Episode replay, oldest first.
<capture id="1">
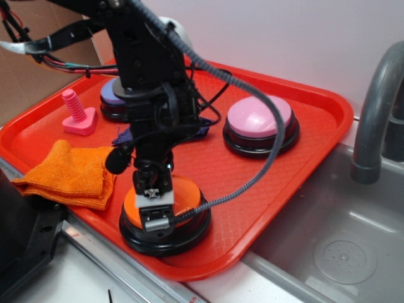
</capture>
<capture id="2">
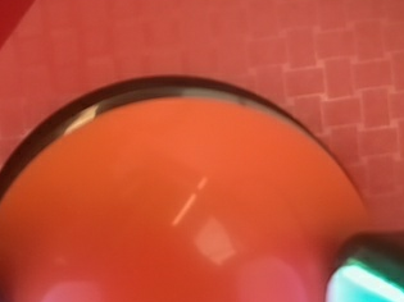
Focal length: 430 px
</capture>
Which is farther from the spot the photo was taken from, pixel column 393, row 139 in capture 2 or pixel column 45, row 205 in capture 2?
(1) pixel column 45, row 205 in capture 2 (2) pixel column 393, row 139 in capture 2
2
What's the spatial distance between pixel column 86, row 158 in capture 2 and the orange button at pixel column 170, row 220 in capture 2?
1.9 cm
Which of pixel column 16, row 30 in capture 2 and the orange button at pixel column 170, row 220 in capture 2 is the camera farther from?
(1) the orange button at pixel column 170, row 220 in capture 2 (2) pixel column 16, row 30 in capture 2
2
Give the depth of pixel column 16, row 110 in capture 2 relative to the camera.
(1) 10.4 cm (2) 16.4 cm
1
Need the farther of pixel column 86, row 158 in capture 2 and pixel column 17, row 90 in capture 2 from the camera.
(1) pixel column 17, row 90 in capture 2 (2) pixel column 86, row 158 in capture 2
1
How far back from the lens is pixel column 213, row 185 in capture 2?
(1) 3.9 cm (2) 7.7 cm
2
